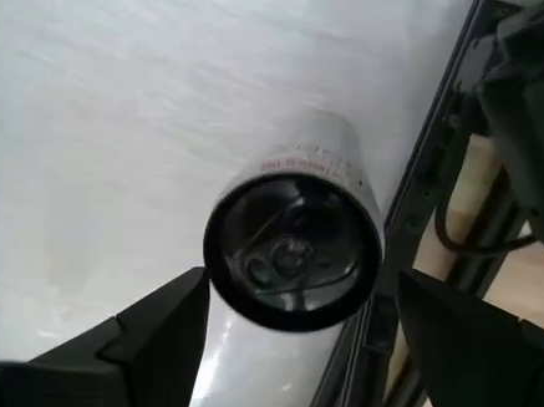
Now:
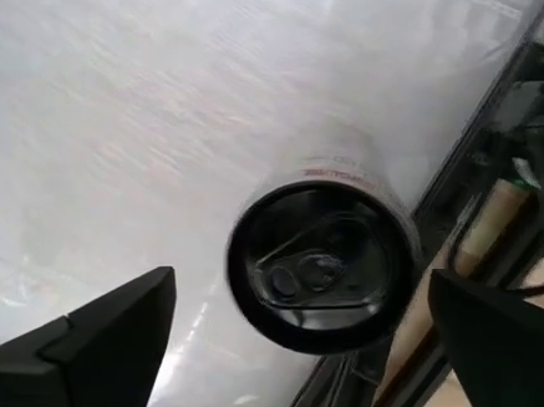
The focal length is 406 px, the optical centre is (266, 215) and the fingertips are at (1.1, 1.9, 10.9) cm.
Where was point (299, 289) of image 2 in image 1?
[275, 275]
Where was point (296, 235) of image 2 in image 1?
[264, 225]
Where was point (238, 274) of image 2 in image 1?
[220, 269]
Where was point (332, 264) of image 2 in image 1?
[301, 247]
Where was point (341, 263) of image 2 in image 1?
[309, 245]
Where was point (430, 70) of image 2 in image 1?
[397, 43]
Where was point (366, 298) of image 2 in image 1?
[339, 274]
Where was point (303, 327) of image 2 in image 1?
[286, 310]
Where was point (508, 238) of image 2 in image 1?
[496, 193]
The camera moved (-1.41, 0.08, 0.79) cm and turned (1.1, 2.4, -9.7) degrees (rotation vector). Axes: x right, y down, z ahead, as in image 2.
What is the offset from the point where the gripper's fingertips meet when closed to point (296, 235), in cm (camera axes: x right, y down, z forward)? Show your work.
Same point in image 1: (264, 225)
Lens distortion: small
Without the rotation = (264, 225) rotated by (-1.1, -2.4, 9.7) degrees = (245, 231)
Shift in x = 245 - 296 = -51 px
Pixels from centre = 245 - 266 = -21 px
Depth = (focal length * move right - pixels from centre * move ahead) / shift = (406 * (-1.41) - (-21) * 0.79) / (-51) = (-572.46 - (-16.59)) / (-51) = -555.87 / (-51) = 10.9 cm
Right of the camera = (x - centre x) * depth / focal length = (296 - 266) * 10.9 / 406 = 0.8 cm
Down from the camera = (y - centre y) * depth / focal length = (235 - 215) * 10.9 / 406 = 0.5 cm
Offset = (right, down, depth) - fingertips = (0.8, 0.5, 10.9) - (1.1, 1.9, 10.9) = (-0.3, -1.4, 0.0) cm
Would the fingertips close on that exact spot? maybe
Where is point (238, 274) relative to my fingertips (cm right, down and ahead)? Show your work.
Same point in image 1: (220, 269)
Lens distortion: small
Without the rotation = (220, 269) rotated by (-1.1, -2.4, 9.7) degrees = (193, 267)
Shift in x = 193 - 238 = -45 px
Pixels from centre = 193 - 266 = -73 px
Depth = (focal length * move right - pixels from centre * move ahead) / shift = (406 * (-1.41) - (-73) * 0.79) / (-45) = (-572.46 - (-57.67)) / (-45) = -514.79 / (-45) = 11.4 cm
Right of the camera = (x - centre x) * depth / focal length = (238 - 266) * 11.4 / 406 = -0.8 cm
Down from the camera = (y - centre y) * depth / focal length = (274 - 215) * 11.4 / 406 = 1.7 cm
Offset = (right, down, depth) - fingertips = (-0.8, 1.7, 11.4) - (1.1, 1.9, 10.9) = (-1.9, -0.2, 0.5) cm
Would the fingertips close on that exact spot? maybe
